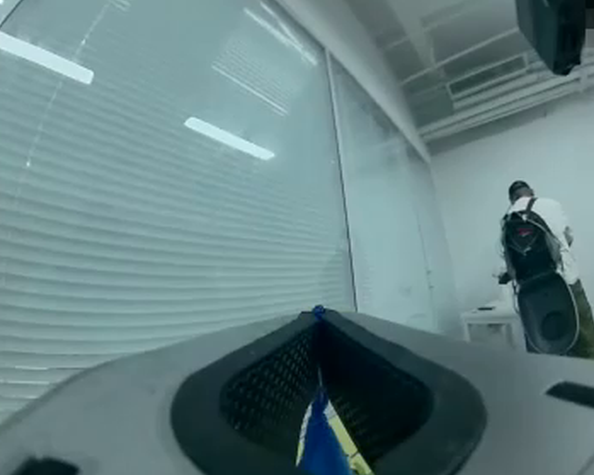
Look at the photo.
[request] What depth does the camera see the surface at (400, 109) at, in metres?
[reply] approx. 2.124 m
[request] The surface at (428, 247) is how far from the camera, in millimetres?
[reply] approx. 1834 mm
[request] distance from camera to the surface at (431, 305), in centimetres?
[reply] approx. 164.3 cm
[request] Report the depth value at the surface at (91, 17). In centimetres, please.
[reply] approx. 32.8 cm
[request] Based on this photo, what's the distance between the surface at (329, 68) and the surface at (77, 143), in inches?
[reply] approx. 46.5 in
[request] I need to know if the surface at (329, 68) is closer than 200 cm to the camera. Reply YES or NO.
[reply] YES
